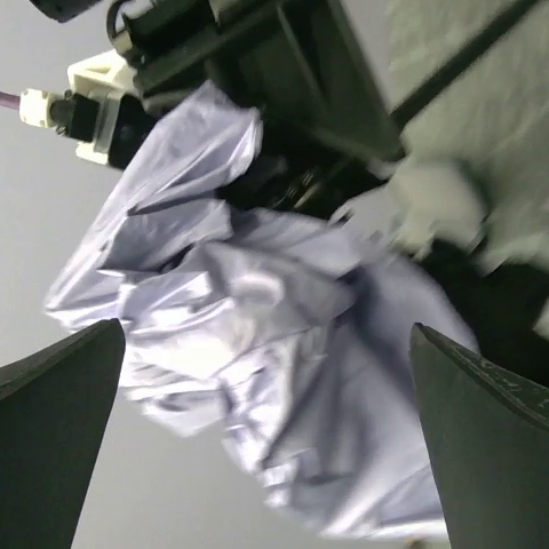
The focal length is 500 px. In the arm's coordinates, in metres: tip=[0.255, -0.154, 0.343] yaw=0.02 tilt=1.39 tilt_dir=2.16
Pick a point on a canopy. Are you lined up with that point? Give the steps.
Canopy: at (259, 310)
Going straight down, the gripper lands: right of the picture
Offset right in the picture ≈ -0.047 m
Offset up in the picture ≈ 0.008 m
Picture right, in the arm's axes = (cos(yaw), sin(yaw)) = (cos(0.02), sin(0.02)) = (1.000, 0.020)
Picture up, in the arm's axes = (-sin(yaw), cos(yaw)) = (-0.020, 1.000)
Move = offset right × picture right + offset up × picture up = -0.047 × (1.000, 0.020) + 0.008 × (-0.020, 1.000) = (-0.047, 0.007) m
Goal = tip + move = (0.255, -0.154) + (-0.047, 0.007) = (0.208, -0.147) m
Distance to move = √((-0.047)² + 0.007²) = 0.048 m
Lined up (within 0.02 m)? 0.048 ≥ 0.02, so no
